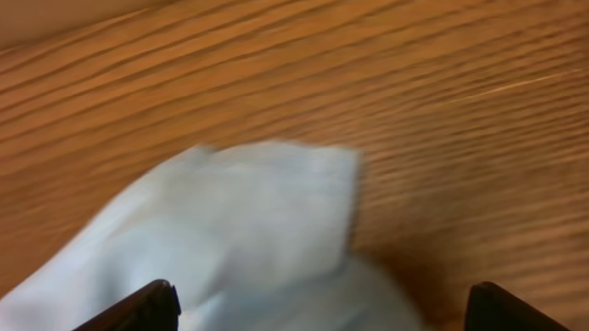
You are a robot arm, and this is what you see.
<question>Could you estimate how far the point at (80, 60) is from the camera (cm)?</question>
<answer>Maybe 18.7 cm.</answer>
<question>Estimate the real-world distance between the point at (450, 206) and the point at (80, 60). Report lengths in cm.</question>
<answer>~17.4 cm</answer>
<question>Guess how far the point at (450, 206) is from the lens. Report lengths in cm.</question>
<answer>It's roughly 13.9 cm from the lens.</answer>
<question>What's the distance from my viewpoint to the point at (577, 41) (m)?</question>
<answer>Its depth is about 0.142 m.</answer>
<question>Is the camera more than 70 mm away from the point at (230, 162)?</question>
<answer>Yep</answer>
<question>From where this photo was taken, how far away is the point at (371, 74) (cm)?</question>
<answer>Maybe 15.7 cm.</answer>
